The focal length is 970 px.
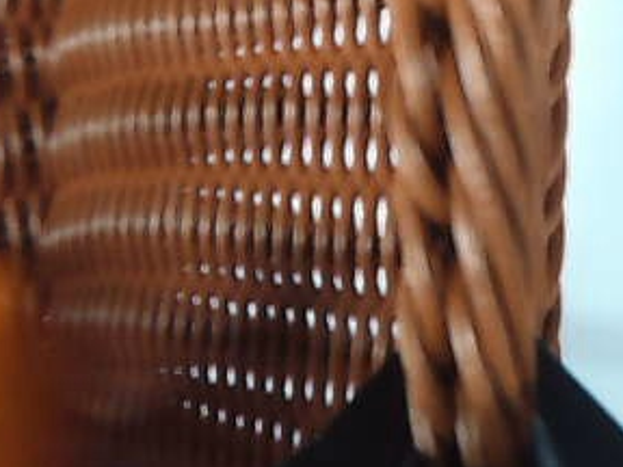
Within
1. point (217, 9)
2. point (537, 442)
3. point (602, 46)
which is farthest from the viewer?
point (602, 46)

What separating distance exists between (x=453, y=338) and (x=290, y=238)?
10.3cm

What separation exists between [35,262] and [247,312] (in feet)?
0.25

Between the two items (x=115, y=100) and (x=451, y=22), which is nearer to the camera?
(x=451, y=22)

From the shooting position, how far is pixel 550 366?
111 mm

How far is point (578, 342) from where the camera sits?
0.32 m

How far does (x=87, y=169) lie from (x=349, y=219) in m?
0.09

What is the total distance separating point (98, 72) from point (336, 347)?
3.90 inches

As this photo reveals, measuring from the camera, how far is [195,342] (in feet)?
0.71

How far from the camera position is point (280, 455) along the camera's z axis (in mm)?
199

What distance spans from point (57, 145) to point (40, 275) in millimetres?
33

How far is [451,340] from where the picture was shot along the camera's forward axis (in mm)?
101

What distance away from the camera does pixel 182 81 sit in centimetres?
22.3

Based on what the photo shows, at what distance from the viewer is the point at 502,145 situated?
96mm

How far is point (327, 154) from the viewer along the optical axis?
0.636 ft

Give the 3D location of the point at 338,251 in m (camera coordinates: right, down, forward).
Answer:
(0.005, 0.004, 0.191)

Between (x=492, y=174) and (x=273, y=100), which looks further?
(x=273, y=100)

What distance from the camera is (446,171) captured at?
0.10 metres

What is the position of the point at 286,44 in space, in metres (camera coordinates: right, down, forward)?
(-0.005, -0.039, 0.201)

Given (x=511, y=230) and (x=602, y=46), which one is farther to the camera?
(x=602, y=46)

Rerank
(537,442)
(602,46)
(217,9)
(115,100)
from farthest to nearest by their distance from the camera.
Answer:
(602,46)
(115,100)
(217,9)
(537,442)

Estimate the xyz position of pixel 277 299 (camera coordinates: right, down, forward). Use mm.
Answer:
(-7, 13, 201)

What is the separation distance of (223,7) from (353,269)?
0.220 ft
